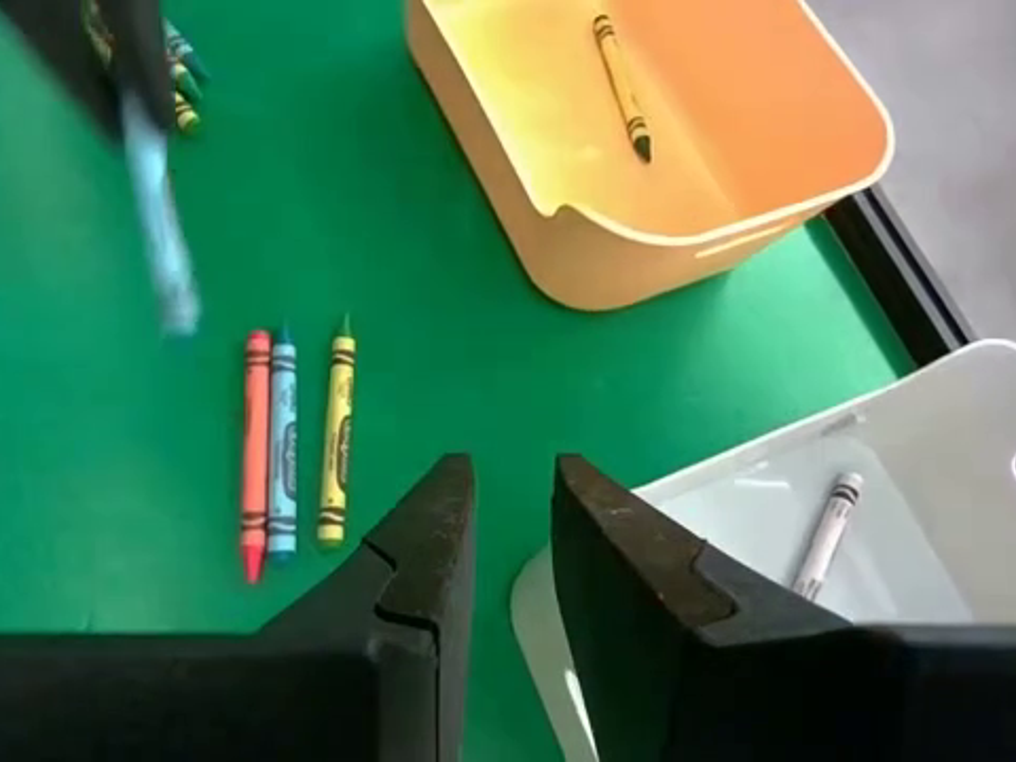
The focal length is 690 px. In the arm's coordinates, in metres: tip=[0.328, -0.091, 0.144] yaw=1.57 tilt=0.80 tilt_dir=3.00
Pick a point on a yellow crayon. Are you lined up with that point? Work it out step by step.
Yellow crayon: at (339, 441)
Where the gripper would land if lowered straight down: (427, 610)
Error right in the image: about -0.034 m
Error up in the image: about 0.057 m
Image right, in the arm's axes = (cos(yaw), sin(yaw)) = (cos(1.57), sin(1.57)) = (0.001, 1.000)
Image up, in the arm's axes = (-sin(yaw), cos(yaw)) = (-1.000, 0.001)
Move = error right * image right + error up * image up = -0.034 * (0.001, 1.000) + 0.057 * (-1.000, 0.001) = (-0.057, -0.034) m
Goal = tip + move = (0.328, -0.091) + (-0.057, -0.034) = (0.271, -0.125) m
Length of the move = sqrt((-0.057)^2 + (-0.034)^2) = 0.066 m
Lined up (within 0.02 m)? 0.066 >= 0.02, so no
